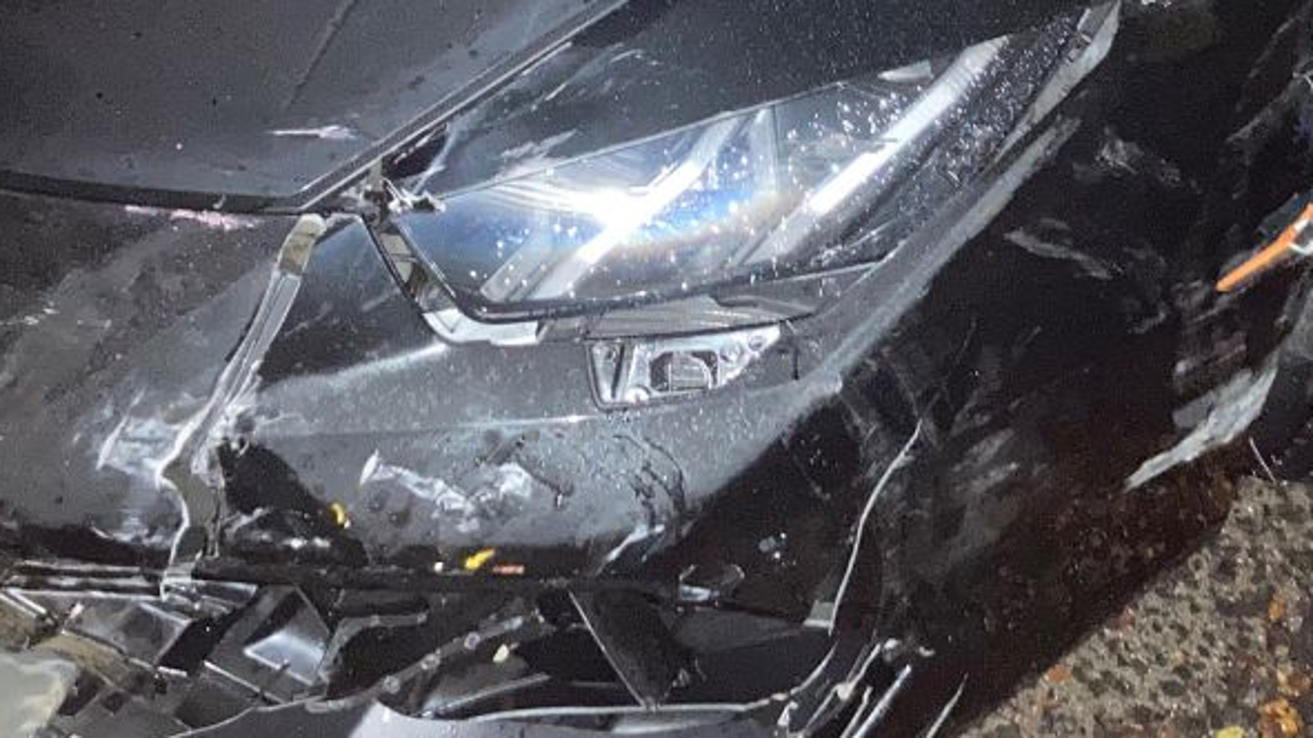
The headlight lens near (727, 192) has a depth from the camera of 106.4 centimetres.
From the lens, point (583, 683) is about 117.4 centimetres away.
The depth of point (818, 32) is 108.7 centimetres.
In camera coordinates, point (874, 447) has a depth of 108.9 centimetres.
The camera depth at point (496, 710) is 117.5 centimetres.
